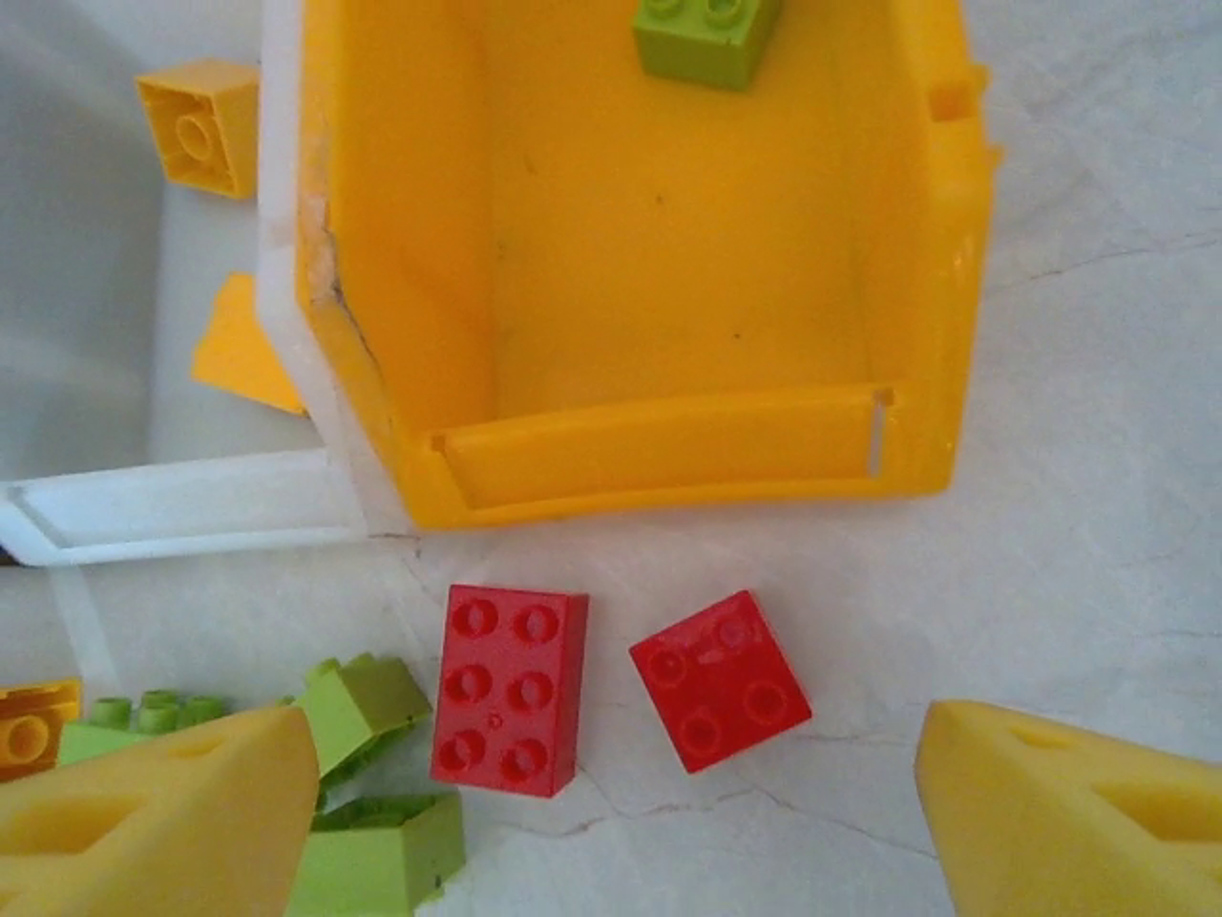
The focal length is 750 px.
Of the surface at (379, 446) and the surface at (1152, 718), the surface at (379, 446) is higher.
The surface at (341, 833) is 3.2 cm above the tabletop.
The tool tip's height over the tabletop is 10.1 cm.
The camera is 19.6 cm above the tabletop.
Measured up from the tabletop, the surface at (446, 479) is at 4.5 cm.
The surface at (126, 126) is 2.1 cm above the tabletop.
